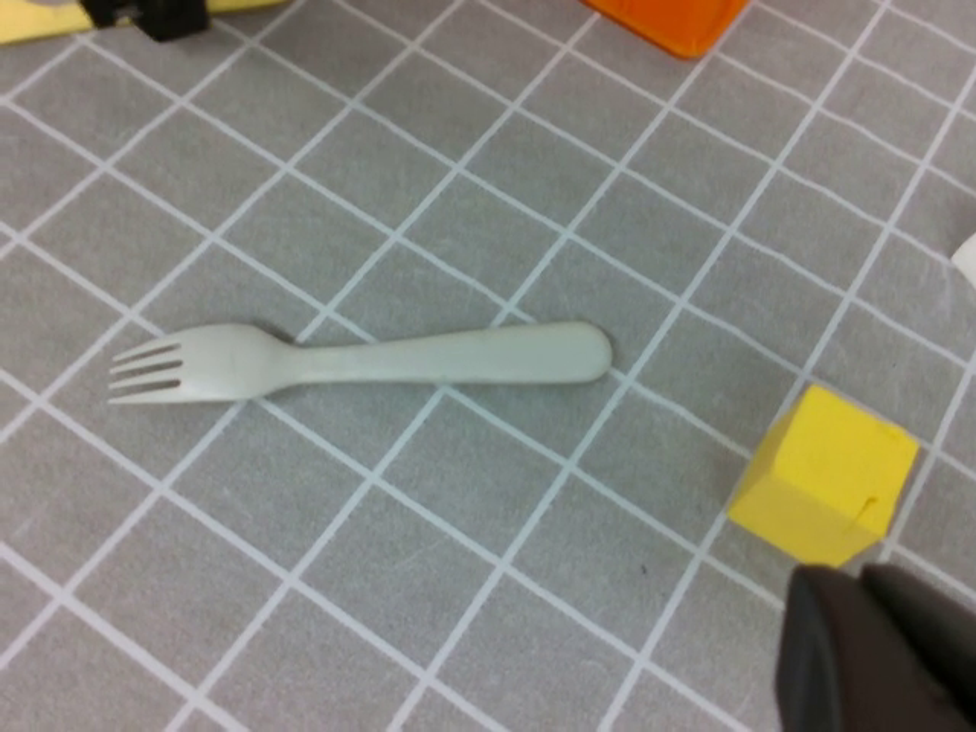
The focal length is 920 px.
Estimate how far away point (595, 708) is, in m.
0.26
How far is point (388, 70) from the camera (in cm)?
35.3
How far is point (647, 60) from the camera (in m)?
0.37
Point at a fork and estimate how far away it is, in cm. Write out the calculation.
Position in the image: (211, 362)
Endpoints: (114, 366), (611, 351)
Size in the image = √((611 − 114)² + (366 − 351)²) = 497 px
True size ≈ 15.5 cm
Distance = focal length × true size / size in the image = 920 × 15.5 / 497 = 28.7 cm
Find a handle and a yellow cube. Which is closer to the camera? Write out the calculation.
Handle: pixel (560, 351), depth ≈ 29.9 cm
Yellow cube: pixel (828, 471), depth ≈ 25.9 cm
Compare the depths: 25.9 < 29.9
Closer to the camera: yellow cube
